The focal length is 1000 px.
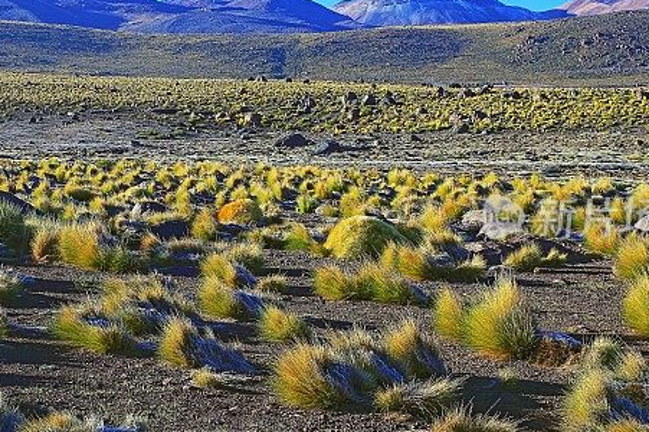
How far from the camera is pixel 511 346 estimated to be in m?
8.35

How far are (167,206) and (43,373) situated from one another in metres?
11.6

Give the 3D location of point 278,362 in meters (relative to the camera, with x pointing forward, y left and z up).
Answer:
(7.15, 0.33, -1.05)

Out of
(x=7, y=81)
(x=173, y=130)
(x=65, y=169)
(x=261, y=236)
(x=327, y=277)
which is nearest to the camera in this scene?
(x=327, y=277)

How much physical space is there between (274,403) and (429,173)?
23.2 meters

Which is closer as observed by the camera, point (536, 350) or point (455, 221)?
point (536, 350)

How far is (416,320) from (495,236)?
6212 mm

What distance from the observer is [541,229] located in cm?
1668

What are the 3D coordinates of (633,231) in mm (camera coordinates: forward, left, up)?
(15889, -4734, -233)

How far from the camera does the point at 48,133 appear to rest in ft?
155

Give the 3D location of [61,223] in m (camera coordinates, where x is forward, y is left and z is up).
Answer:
(15.66, 4.21, -0.13)

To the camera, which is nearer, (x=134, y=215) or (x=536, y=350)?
(x=536, y=350)

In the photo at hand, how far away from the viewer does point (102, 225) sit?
14.8 metres

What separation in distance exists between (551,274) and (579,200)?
928cm

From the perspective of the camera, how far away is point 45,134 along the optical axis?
46757 mm

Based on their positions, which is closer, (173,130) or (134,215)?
(134,215)

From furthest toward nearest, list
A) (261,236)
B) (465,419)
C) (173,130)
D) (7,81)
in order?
(7,81) → (173,130) → (261,236) → (465,419)

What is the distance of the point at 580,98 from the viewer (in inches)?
2308

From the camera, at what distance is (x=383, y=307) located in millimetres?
10667

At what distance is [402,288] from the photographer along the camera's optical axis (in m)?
11.0

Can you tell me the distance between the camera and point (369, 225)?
47.9 feet

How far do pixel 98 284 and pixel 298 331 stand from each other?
3481mm

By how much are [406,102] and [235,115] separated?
1074cm
